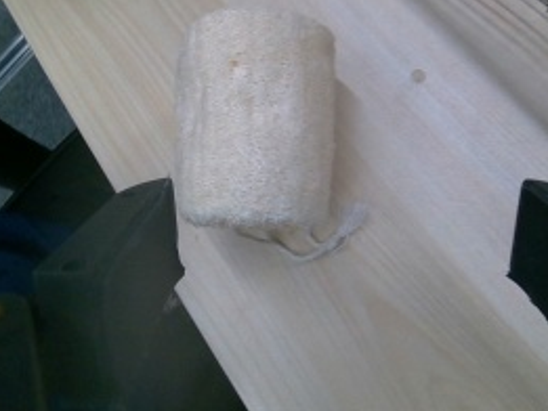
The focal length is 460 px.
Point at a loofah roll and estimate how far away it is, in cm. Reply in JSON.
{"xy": [257, 135], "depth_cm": 15.8}
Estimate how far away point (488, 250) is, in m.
0.180
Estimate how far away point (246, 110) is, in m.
0.160
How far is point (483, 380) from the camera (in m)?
0.173
